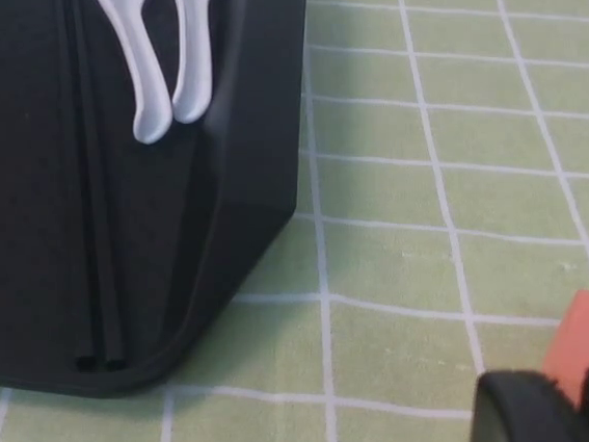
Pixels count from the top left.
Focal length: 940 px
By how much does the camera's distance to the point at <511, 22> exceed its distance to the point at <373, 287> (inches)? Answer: 5.4in
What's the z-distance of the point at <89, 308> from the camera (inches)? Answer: 11.6in
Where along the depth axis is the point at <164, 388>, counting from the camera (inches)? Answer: 11.1in
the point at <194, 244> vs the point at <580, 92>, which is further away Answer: The point at <580, 92>
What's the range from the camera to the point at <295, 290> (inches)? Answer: 12.5in
